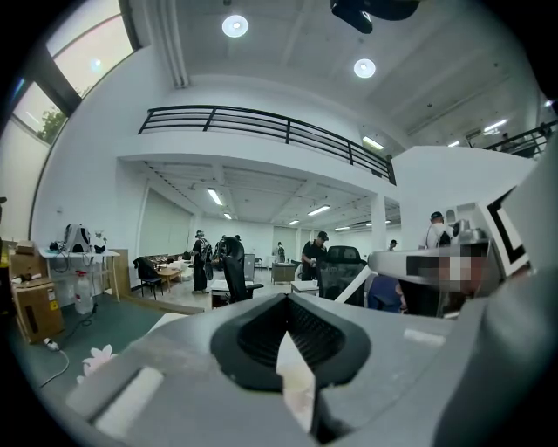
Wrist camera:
Prompt: State how much farther from the camera the point at x=315, y=206 is than the point at x=336, y=262.
Response: 3.00 m

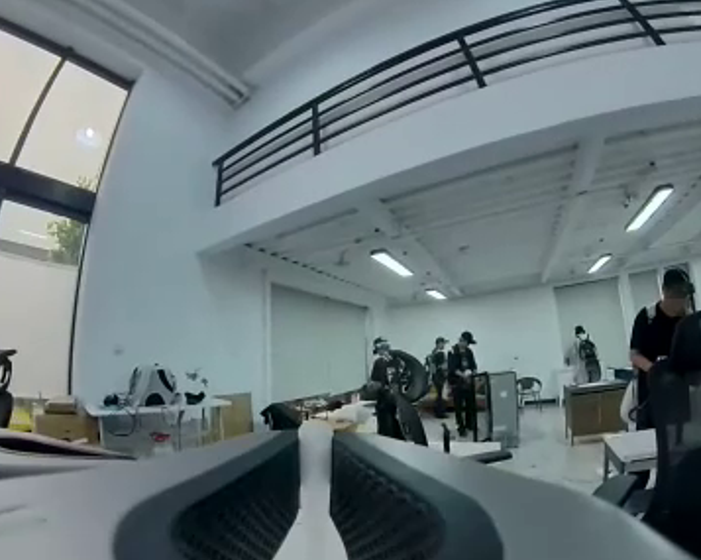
Prompt: State how much farther from the camera the point at x=323, y=348 is than the point at x=283, y=81.
Response: 1.61 m

